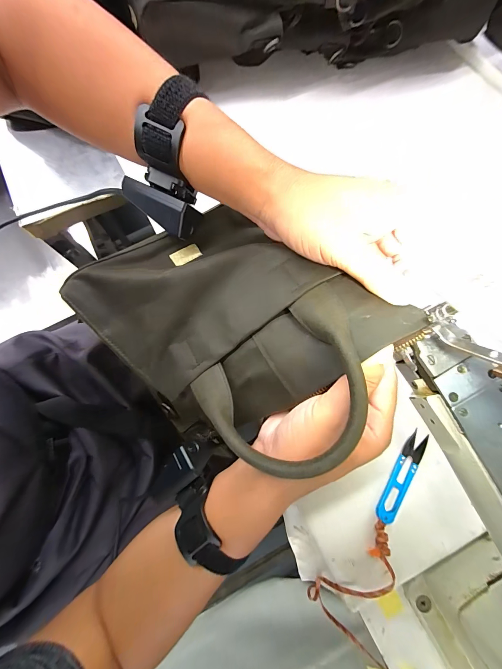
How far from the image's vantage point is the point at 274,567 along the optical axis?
0.799 metres

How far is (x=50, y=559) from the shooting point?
317 mm

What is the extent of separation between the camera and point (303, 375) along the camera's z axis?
0.648 ft

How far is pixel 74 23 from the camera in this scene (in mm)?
173

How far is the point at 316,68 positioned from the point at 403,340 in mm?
503

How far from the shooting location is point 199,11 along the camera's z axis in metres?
0.331

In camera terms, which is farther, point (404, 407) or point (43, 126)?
point (43, 126)

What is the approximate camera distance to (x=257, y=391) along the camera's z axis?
22.4 cm

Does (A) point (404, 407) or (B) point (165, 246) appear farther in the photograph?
(A) point (404, 407)

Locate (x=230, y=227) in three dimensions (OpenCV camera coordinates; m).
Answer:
(-0.020, -0.105, 0.264)

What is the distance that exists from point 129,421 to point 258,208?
0.345m

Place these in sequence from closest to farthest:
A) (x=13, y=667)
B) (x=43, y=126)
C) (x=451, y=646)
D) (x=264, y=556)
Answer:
1. (x=13, y=667)
2. (x=451, y=646)
3. (x=43, y=126)
4. (x=264, y=556)

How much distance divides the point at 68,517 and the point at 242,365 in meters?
0.323

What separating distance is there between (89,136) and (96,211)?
20.7cm

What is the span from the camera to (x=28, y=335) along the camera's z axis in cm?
41.3

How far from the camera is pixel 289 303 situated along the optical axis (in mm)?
209

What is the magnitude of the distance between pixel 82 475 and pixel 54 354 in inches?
7.14

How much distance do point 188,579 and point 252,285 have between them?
250mm

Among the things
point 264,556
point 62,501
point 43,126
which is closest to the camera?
point 62,501

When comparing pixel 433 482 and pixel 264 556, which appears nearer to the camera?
pixel 433 482

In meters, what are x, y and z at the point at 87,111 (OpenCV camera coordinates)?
(-0.121, -0.165, 0.200)

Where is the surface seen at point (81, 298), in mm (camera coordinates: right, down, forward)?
(-152, -32, 242)

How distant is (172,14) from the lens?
1.082ft
